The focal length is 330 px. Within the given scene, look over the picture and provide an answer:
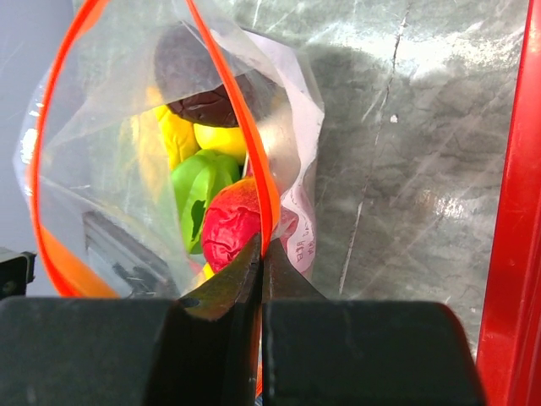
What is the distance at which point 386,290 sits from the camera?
254 millimetres

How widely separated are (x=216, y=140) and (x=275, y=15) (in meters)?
0.118

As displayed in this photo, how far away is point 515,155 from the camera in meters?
0.119

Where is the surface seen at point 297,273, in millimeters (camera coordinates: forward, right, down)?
(98, 6, 21)

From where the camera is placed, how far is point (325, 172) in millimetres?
267

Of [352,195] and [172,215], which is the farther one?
[352,195]

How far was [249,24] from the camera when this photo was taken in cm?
28.2

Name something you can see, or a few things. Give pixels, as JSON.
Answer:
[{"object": "bag", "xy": [110, 127]}]

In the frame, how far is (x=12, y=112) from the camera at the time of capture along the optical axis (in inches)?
19.51

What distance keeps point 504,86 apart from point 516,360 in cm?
13.8

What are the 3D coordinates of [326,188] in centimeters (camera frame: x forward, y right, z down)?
(26.9, 4.0, -1.1)

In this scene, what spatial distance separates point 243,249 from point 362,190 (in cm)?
15.0

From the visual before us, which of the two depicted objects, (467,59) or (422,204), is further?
(422,204)

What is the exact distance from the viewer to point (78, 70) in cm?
52.6

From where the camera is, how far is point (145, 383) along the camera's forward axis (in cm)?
2.9

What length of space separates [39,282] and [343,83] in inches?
25.70

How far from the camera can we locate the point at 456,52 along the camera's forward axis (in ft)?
0.625

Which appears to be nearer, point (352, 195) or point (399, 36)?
point (399, 36)
